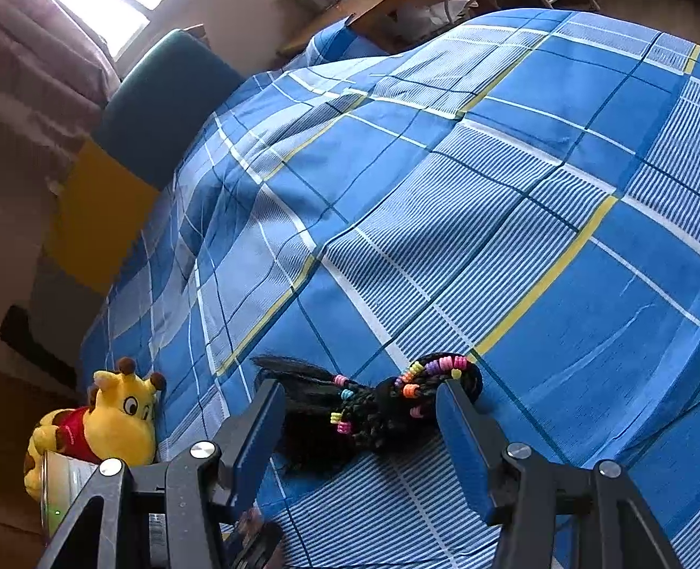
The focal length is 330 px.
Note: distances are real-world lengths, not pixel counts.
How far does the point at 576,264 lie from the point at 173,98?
0.908 m

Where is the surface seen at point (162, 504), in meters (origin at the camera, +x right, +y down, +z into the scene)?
(-0.048, 0.054, 0.059)

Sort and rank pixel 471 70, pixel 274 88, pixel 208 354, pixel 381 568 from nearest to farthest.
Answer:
pixel 381 568 < pixel 471 70 < pixel 208 354 < pixel 274 88

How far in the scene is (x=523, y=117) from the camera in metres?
0.212

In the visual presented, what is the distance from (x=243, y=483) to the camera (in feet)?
0.229

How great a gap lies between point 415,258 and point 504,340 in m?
0.085

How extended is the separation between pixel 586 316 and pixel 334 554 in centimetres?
20.9

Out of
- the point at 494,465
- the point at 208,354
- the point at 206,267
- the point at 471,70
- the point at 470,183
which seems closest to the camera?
the point at 494,465

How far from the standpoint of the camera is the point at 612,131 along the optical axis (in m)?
0.159

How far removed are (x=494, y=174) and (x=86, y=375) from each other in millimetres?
895

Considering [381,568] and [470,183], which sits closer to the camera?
[381,568]

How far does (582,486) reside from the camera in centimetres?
5.7

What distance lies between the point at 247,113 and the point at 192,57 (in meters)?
0.378

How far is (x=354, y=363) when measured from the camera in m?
0.222

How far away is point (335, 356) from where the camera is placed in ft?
0.771

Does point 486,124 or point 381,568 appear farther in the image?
point 486,124

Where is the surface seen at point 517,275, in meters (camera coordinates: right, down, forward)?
(0.097, -0.006, 0.174)

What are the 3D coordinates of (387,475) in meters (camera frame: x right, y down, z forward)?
(0.021, 0.112, 0.170)

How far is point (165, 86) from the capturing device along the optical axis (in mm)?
644

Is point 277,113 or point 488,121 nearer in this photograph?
point 488,121

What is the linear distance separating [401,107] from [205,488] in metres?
0.356

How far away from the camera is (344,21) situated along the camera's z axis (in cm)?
55.4

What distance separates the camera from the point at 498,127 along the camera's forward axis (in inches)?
8.84
